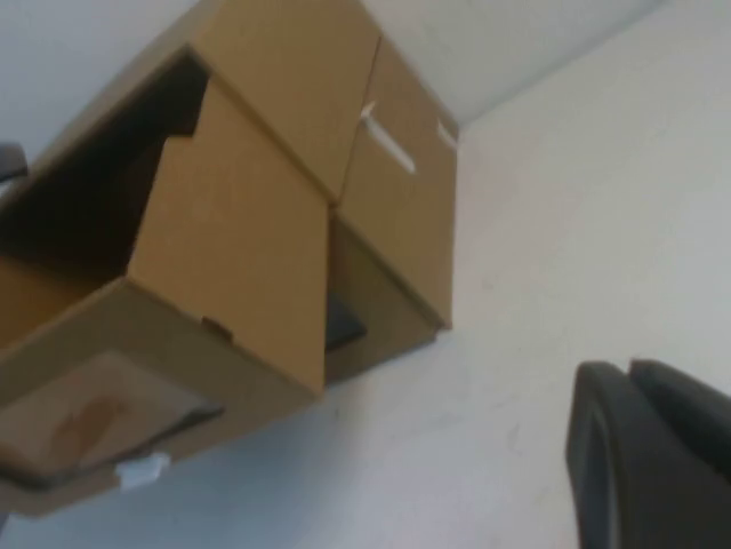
the point at x=34, y=221 depth (cm)	54.6
greater camera distance (the white strip at x=385, y=138, the point at x=415, y=463)	white strip at x=385, y=138
the drawer at x=229, y=253 distance to camera (cm)	36.0
the point at x=636, y=136 distance from lens (cm)	55.5
distance from the white strip at x=385, y=138 to the drawer at x=229, y=253 (cm)	27.1
the point at x=643, y=192 depth value (cm)	50.2
